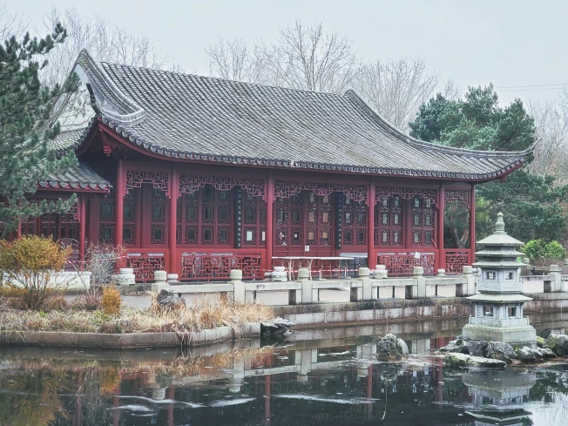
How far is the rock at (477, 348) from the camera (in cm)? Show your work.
Endpoints: (467, 345), (488, 345)
Real size: about 36.7 cm
Size in pixels = 488 - 467 = 21 px
Focal length: about 780 px
Distance = focal length * real size / size in pixels = 780 * 36.7 / 21 = 1363.1 cm
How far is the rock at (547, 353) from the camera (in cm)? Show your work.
Endpoints: (538, 352), (556, 354)
Real size: about 32.9 cm
Size in pixels = sqrt((556 - 538)^2 + (354 - 352)^2) = 18 px
Distance = focal length * real size / size in pixels = 780 * 32.9 / 18 = 1425.7 cm
